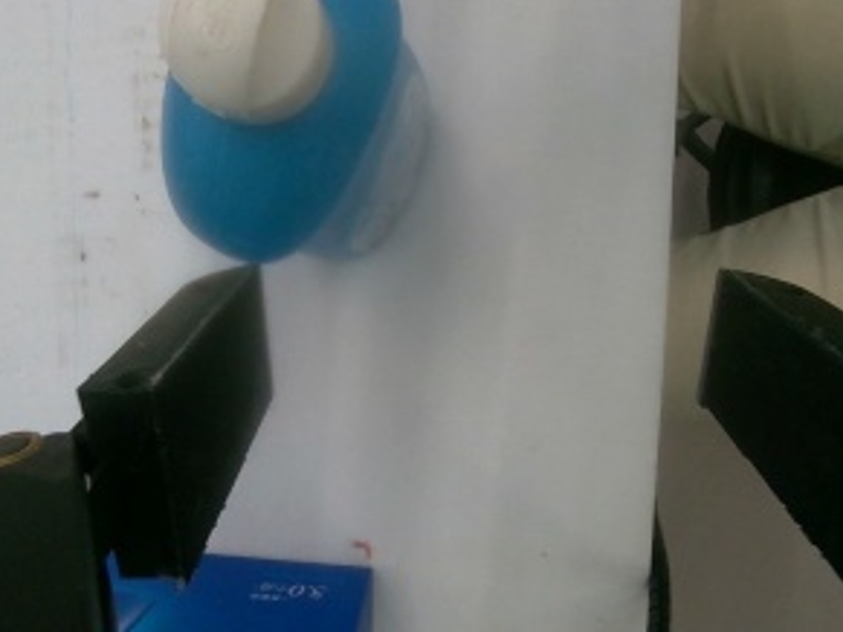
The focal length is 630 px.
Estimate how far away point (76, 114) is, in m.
0.31
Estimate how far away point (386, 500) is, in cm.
31.7
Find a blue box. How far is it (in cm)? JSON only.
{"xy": [244, 595], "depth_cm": 29.0}
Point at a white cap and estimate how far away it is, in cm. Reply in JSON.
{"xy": [244, 44], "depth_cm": 11.8}
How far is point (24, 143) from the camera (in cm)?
31.6
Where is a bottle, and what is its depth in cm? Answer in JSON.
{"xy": [296, 91], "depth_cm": 13.0}
